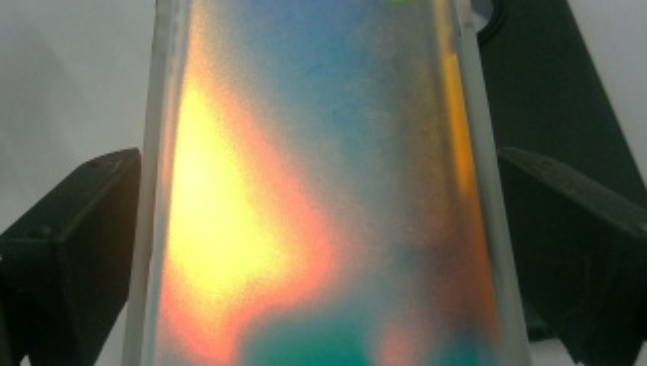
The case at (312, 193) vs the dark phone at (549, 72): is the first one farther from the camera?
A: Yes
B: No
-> B
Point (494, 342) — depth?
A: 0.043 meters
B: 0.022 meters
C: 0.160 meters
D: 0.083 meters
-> D
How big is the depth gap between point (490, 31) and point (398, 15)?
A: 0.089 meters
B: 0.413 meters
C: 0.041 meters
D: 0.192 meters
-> A
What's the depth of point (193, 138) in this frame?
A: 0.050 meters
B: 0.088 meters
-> B
